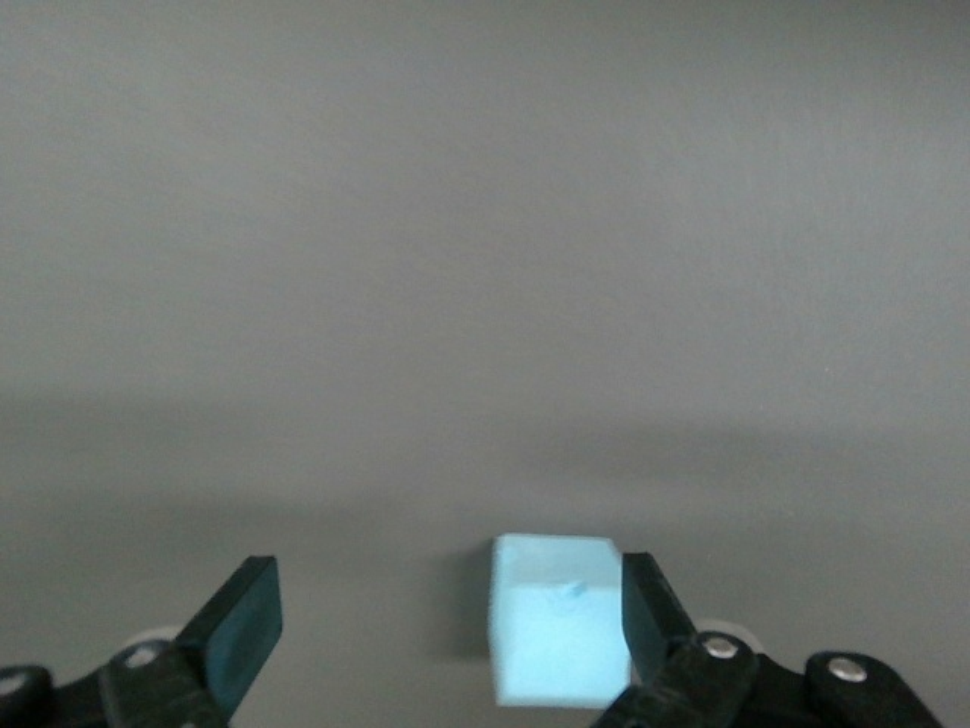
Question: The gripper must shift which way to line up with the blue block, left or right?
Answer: Should be right.

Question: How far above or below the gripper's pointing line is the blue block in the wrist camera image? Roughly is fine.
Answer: 8 cm down.

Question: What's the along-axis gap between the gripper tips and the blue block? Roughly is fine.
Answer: I'd say 11 cm.

